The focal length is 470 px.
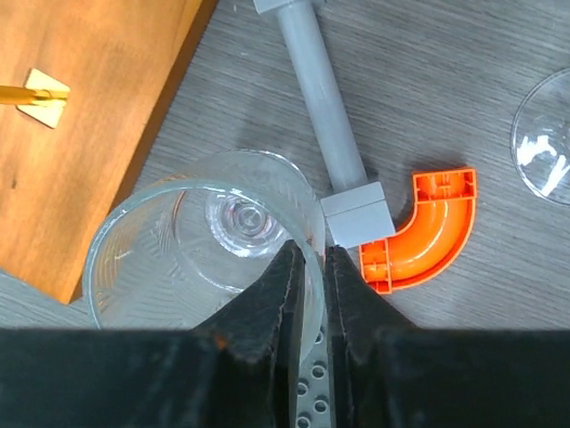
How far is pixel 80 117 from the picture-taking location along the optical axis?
0.266 metres

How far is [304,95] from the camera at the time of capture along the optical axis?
9.36 inches

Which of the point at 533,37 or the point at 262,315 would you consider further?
the point at 533,37

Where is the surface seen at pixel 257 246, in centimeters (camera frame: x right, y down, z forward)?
(-1.0, 1.3, 19.0)

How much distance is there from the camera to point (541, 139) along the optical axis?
0.239 meters

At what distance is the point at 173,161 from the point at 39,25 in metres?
0.100

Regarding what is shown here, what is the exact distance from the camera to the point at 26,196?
0.927ft

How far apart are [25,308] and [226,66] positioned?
0.680ft

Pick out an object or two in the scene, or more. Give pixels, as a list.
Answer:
- clear wine glass [176,254]

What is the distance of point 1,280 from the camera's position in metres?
0.321

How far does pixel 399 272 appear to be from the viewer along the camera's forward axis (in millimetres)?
261

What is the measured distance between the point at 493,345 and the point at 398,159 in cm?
23.3

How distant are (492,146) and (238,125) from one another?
14.3cm

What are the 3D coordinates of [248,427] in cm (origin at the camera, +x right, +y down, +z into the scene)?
(-0.4, 2.2, 5.0)

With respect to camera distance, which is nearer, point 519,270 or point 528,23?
point 528,23

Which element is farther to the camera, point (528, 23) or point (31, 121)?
point (31, 121)

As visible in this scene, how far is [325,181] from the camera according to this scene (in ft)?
0.878

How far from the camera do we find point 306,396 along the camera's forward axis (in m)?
0.286
